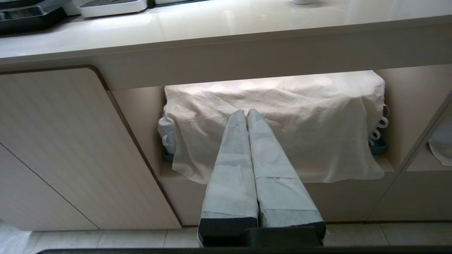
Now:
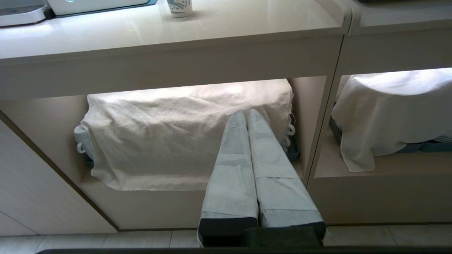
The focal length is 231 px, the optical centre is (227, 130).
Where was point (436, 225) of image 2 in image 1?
out of view
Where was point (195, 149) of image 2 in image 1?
[283, 142]
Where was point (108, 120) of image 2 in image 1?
[193, 113]
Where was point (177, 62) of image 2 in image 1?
[324, 48]
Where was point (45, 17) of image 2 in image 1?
[147, 6]
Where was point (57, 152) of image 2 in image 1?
[147, 145]
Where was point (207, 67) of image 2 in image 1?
[352, 53]
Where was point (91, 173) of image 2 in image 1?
[173, 167]
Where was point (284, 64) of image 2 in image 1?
[433, 50]
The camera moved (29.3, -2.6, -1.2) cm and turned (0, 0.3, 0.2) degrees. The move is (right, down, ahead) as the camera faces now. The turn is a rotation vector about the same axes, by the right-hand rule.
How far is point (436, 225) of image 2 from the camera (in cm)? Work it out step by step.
In image 1: out of view, so can't triangulate
Estimated depth ~ 99.6 cm
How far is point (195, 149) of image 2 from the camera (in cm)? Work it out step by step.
In image 1: (283, 142)
Lens distortion: small
Without the rotation = (283, 142) rotated by (0, -0.3, -0.2) degrees = (282, 142)
Disparity in x = 282 - 195 = 87 px
Pixels from centre = 282 - 227 = 55 px
Depth = (focal length * move right - pixels from centre * move ahead) / disparity = (231 * 29.3 - 55 * (-1.2)) / 87 = (6768.3 - (-66)) / 87 = 6834.3 / 87 = 78.6 cm
